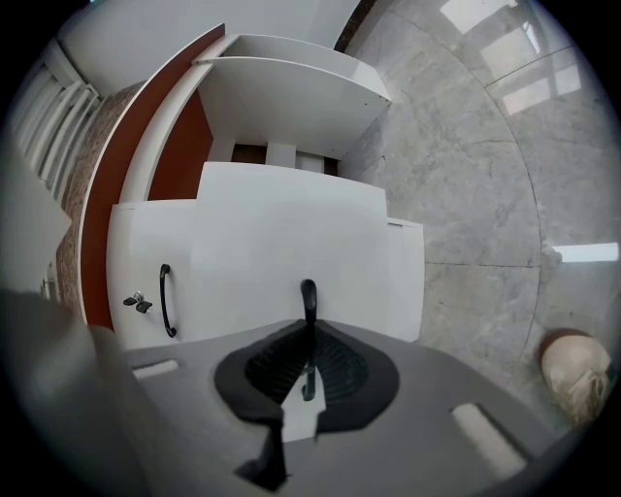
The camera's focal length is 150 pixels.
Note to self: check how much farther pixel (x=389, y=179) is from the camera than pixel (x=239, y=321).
38.8 cm
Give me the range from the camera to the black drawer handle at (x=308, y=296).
11.0 cm
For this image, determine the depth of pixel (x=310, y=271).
11.7 cm
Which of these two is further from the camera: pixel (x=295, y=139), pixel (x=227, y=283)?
Pixel (x=295, y=139)
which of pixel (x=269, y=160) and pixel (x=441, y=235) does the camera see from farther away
Pixel (x=269, y=160)
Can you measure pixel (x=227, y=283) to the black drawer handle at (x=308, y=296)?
6.1 cm
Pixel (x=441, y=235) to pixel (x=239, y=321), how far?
45.4 cm
